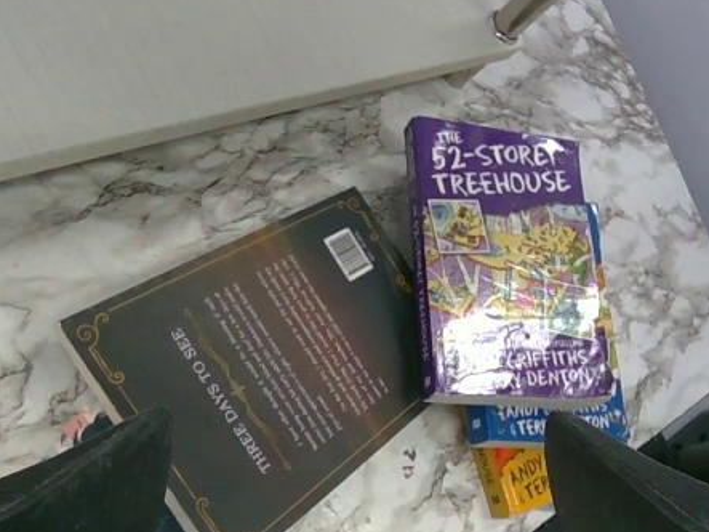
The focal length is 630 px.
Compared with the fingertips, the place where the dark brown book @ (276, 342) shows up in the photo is higher.
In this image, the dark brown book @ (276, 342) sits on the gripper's left.
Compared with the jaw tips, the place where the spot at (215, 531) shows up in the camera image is lower.
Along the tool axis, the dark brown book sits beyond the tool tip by 6 in.
